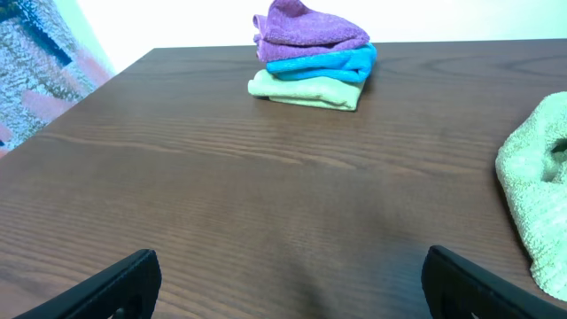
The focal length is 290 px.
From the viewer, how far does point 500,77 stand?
411mm

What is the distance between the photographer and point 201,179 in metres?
0.334

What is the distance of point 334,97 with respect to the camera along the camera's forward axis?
15.01 inches

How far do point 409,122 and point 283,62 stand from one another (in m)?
0.184

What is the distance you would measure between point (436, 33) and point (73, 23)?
83.6 cm

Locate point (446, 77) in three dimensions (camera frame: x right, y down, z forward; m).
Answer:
(0.241, -0.124, 0.429)

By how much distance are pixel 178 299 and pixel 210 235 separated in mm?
61

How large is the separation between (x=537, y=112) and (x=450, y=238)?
159 mm

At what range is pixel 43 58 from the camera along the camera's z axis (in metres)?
0.658

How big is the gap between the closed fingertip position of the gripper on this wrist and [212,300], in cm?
16.8

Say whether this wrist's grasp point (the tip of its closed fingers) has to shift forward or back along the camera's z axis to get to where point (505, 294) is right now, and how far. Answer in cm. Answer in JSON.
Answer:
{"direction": "back", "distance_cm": 3.5}

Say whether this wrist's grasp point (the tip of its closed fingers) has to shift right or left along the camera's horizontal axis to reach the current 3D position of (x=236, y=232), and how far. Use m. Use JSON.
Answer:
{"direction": "left", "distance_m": 0.046}

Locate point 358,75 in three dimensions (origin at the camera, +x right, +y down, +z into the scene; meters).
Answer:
(0.096, -0.112, 0.381)

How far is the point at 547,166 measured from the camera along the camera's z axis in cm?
24.4

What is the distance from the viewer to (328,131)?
0.368 metres

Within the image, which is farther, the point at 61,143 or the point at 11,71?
the point at 11,71

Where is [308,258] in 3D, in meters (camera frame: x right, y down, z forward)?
(0.020, 0.084, 0.247)

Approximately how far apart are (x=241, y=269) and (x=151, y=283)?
0.165 meters

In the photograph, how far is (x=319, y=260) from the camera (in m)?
0.244

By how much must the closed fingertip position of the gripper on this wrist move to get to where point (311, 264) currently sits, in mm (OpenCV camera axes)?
(23, 54, 148)

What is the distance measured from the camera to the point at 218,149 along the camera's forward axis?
370 millimetres

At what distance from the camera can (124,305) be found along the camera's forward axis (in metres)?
0.080

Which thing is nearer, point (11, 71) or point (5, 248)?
point (5, 248)

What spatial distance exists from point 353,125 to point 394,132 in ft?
0.169

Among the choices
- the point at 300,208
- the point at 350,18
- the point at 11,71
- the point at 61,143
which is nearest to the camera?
the point at 300,208

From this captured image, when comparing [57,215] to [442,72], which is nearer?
[57,215]

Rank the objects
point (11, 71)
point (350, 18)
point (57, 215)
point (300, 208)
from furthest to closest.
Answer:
point (11, 71)
point (350, 18)
point (57, 215)
point (300, 208)
